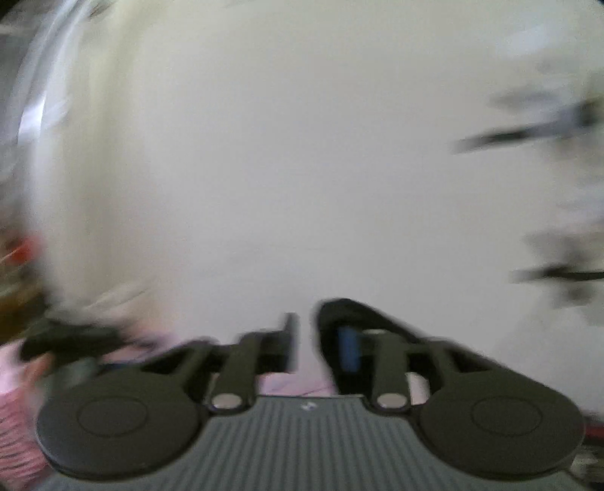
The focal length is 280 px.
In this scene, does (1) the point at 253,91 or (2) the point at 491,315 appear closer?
(2) the point at 491,315

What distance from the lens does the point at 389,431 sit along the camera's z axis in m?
0.047

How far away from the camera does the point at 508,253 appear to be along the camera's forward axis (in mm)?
287

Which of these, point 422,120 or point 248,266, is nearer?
point 422,120

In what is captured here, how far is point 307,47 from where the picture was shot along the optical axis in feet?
1.110

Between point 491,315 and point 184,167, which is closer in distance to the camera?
point 491,315

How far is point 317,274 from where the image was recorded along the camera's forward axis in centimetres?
38.9

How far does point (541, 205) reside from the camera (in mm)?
259

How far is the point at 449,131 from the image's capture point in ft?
0.961

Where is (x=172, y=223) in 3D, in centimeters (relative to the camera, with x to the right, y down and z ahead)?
(-26.0, -5.5, 47.9)

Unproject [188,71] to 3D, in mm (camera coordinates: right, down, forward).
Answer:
(-238, -349, 422)

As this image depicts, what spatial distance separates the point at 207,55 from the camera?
1.322 ft

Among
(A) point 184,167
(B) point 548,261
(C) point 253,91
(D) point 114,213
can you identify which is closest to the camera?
(B) point 548,261

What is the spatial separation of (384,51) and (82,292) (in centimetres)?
90.4

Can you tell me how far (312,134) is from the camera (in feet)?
1.180

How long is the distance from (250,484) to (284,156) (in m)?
0.388

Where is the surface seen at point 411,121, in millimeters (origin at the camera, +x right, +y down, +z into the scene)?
(125, -163, 309)

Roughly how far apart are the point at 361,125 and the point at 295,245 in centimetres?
18.6

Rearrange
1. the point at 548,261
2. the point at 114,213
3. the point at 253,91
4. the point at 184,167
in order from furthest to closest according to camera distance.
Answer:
1. the point at 114,213
2. the point at 184,167
3. the point at 253,91
4. the point at 548,261

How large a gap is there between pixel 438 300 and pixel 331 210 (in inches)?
7.19

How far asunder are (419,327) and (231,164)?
0.364m

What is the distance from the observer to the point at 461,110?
0.921ft
